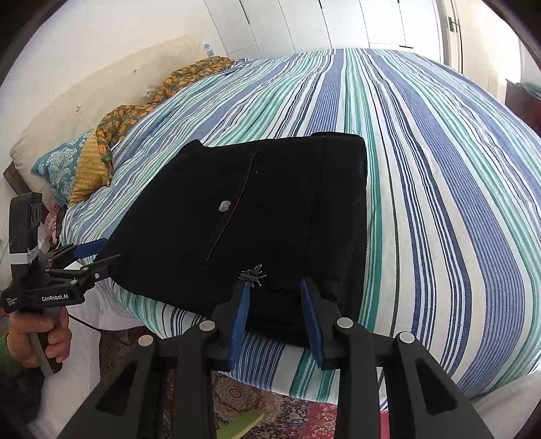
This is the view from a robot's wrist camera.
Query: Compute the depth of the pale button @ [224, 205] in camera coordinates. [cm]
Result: ~18.0 centimetres
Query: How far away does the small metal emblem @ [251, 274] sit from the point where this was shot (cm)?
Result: ~14.0 centimetres
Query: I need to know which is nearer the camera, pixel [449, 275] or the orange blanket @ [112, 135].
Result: pixel [449, 275]
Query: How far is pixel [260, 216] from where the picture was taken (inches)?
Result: ~6.4 inches
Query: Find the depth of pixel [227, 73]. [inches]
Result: ~39.5 inches
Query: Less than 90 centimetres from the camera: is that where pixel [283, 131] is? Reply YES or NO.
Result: YES
